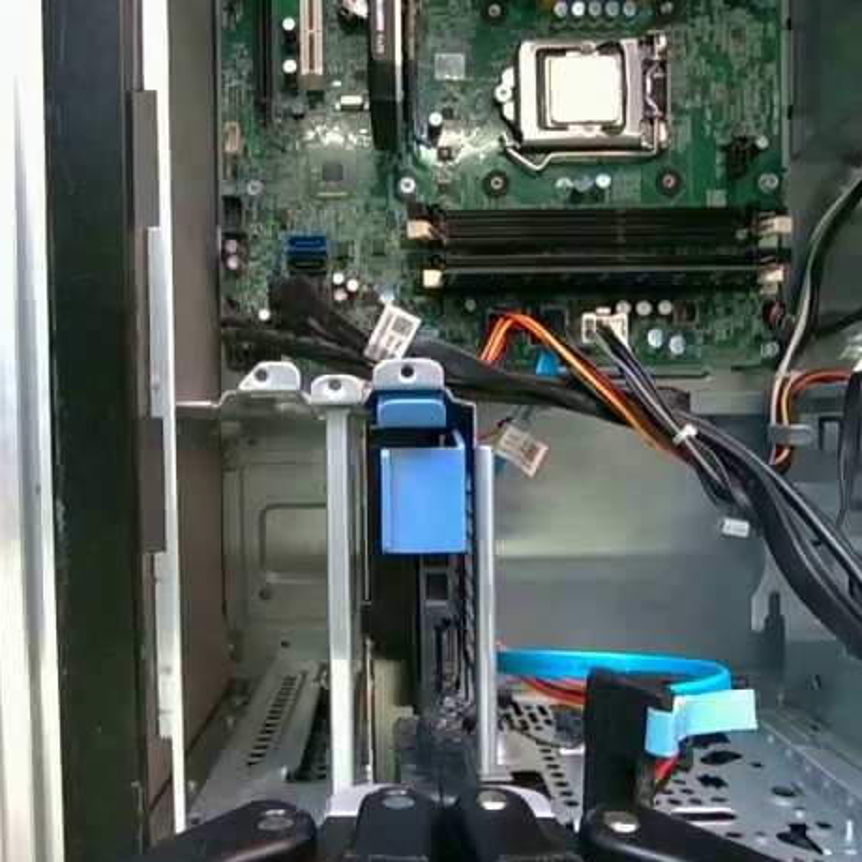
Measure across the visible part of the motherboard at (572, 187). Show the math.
Actual span ≈ 24.3 cm
Edges: (223, 187), (784, 187)
Span in the image = 784 − 223 = 561 px
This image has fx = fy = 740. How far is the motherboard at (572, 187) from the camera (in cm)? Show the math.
Distance from the camera = focal length × actual span / span in the image = 740 × 24.3 / 561 = 32.1 cm
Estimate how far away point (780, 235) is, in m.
0.308
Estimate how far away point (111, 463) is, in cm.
16.7
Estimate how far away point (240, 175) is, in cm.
31.8
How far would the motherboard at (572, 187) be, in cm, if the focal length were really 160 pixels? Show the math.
Distance from the camera = focal length × actual span / span in the image = 160 × 24.3 / 561 = 6.9 cm
